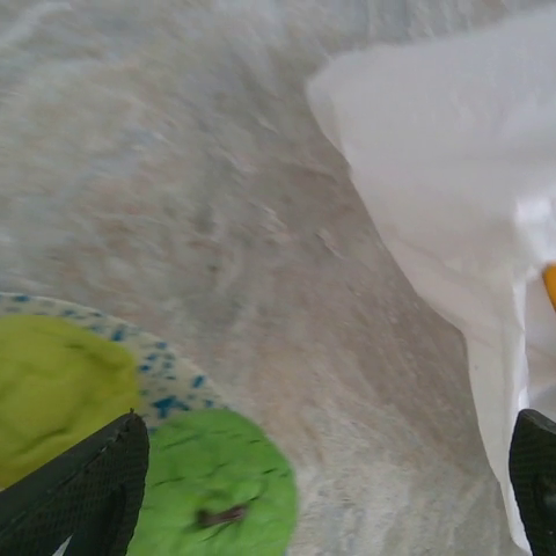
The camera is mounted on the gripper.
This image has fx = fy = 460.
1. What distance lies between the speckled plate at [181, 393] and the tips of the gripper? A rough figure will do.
5 inches
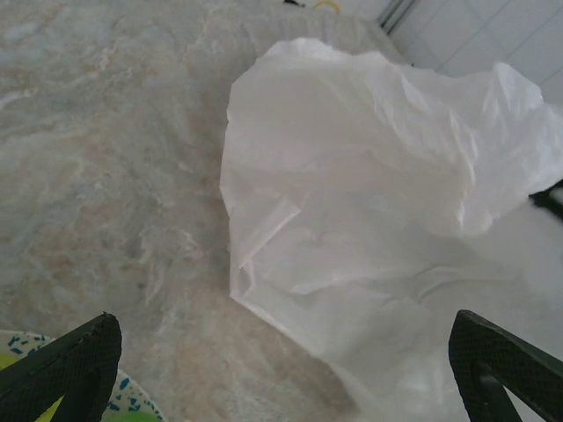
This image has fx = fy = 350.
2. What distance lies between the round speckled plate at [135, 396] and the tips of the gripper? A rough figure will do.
6 inches
